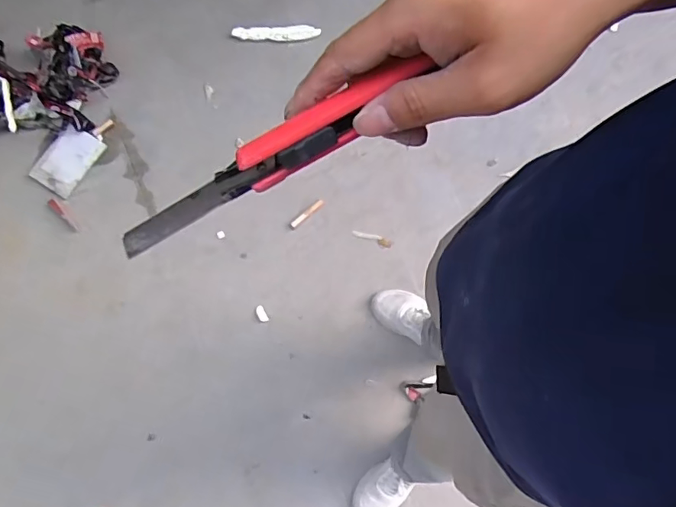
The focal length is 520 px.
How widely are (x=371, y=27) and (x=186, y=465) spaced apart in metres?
1.29

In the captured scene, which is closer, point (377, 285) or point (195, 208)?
point (195, 208)

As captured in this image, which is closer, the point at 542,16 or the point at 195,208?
the point at 542,16

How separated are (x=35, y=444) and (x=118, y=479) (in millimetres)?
240

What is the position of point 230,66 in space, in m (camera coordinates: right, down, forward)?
(-0.316, -0.550, 1.522)

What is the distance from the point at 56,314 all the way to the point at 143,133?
21.87 inches

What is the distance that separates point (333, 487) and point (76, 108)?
4.064ft

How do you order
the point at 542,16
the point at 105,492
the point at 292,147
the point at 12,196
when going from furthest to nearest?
the point at 12,196, the point at 105,492, the point at 292,147, the point at 542,16

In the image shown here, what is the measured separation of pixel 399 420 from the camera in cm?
132.4

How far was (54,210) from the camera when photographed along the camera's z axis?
4.688 feet

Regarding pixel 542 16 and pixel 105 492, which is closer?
pixel 542 16

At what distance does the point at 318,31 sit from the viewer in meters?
1.51

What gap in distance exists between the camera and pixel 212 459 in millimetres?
1294

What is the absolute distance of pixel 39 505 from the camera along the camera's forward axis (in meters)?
1.29

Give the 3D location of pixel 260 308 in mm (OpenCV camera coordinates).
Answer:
(-206, 146, 1369)

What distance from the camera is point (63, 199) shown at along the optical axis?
1.44 m

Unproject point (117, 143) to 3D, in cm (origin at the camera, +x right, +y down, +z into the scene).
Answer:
(-63.1, -31.6, 148.2)

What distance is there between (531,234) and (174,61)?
1.44m

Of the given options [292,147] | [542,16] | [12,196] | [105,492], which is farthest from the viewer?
[12,196]

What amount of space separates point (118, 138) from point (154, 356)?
0.64 meters

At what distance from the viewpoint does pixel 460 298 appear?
440 millimetres

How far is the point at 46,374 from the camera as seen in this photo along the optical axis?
135.2 centimetres

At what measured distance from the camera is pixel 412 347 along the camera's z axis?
1.31 m
